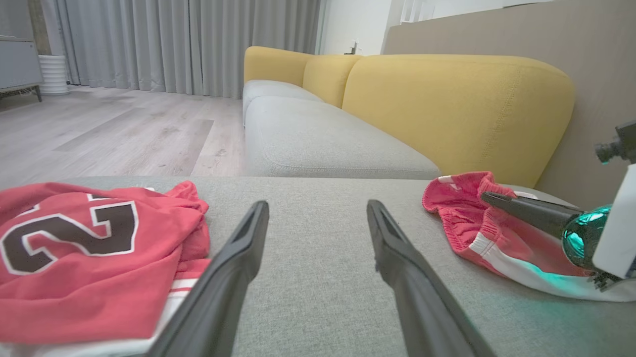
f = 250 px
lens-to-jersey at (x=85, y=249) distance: 169 mm.
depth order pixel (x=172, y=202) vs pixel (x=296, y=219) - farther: Pixel (x=296, y=219).
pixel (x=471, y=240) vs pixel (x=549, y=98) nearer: Pixel (x=471, y=240).
